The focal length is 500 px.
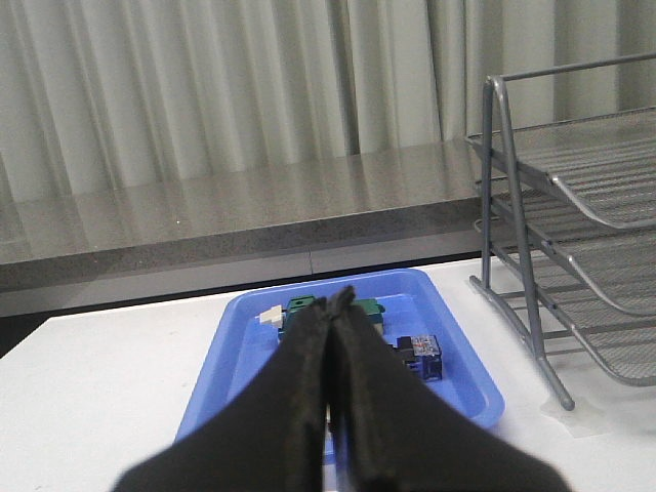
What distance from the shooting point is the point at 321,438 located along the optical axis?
80 millimetres

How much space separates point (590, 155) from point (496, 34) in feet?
2.56

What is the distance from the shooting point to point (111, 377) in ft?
1.91

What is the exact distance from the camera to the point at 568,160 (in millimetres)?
577

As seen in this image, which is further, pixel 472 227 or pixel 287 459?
pixel 472 227

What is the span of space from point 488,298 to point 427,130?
77.2cm

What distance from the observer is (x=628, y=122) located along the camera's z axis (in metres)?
0.66

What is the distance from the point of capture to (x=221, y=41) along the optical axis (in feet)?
4.05

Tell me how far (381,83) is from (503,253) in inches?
32.60

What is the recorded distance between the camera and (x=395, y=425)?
0.226ft

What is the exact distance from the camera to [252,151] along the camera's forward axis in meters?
1.33

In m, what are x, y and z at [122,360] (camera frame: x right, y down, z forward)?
(-0.252, 0.167, 0.619)

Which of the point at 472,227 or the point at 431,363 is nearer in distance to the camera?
the point at 431,363

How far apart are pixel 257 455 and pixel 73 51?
1.45 m

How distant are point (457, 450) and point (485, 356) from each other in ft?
1.56

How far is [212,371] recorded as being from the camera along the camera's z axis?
50.3 cm

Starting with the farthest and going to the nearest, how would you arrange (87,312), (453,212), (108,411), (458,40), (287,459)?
(458,40) → (87,312) → (453,212) → (108,411) → (287,459)

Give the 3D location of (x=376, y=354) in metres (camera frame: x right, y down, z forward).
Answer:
(0.009, 0.024, 0.092)

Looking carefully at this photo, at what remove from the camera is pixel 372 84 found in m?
1.27

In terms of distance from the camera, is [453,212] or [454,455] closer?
[454,455]

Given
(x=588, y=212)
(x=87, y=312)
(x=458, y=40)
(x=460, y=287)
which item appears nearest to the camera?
(x=588, y=212)

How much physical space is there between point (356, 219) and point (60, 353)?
43.5cm

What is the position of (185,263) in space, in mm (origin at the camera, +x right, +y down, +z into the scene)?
(-218, 62, 764)
